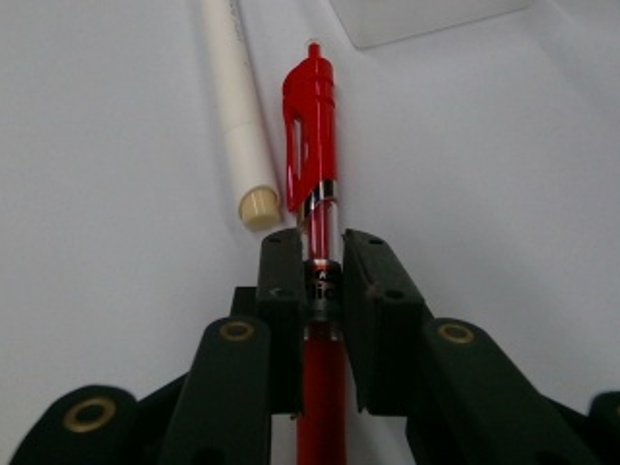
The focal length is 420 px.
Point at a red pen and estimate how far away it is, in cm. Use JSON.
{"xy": [309, 107], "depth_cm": 10.8}
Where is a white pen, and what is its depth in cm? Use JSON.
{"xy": [248, 161], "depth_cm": 11.8}
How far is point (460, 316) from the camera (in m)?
0.111
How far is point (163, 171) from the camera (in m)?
0.129
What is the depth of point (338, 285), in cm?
9.3
